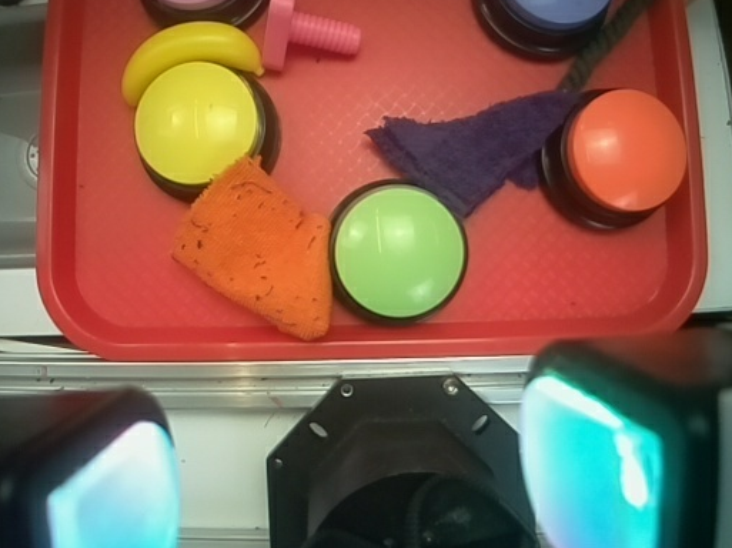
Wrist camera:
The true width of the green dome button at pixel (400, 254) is 7.4 centimeters.
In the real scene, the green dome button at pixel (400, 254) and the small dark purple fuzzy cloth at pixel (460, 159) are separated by 6.9 centimeters, point to point.
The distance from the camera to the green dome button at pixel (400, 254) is 25.7 centimeters.
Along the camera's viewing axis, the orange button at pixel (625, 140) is 25.9 centimeters out.
